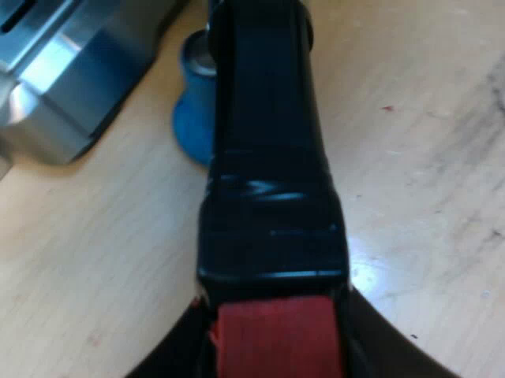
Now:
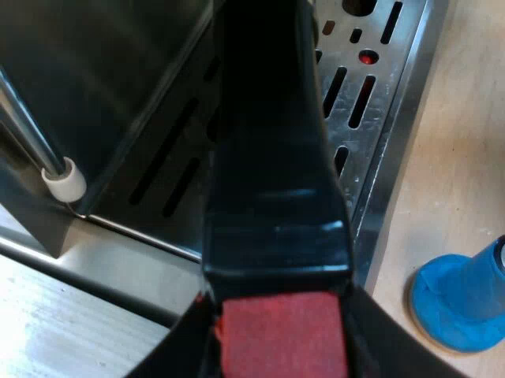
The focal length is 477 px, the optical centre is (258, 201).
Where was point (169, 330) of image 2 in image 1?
on the gripper
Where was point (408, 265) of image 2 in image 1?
hidden
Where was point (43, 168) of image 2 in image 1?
out of view
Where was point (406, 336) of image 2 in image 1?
on the gripper
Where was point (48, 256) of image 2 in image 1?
out of view
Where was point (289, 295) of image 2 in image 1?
moved
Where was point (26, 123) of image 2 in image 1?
out of view
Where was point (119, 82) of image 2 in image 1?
out of view
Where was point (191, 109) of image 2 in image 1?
out of view
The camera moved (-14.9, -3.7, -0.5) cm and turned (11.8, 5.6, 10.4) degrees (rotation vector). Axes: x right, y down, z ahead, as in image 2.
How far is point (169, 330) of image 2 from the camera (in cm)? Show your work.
In image 1: it moves with the camera, so can't triangulate
Depth by eye ≈ 8.8 cm
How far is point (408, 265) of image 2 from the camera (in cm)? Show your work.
In image 1: hidden, so can't triangulate
Depth by eye ≈ 26.4 cm
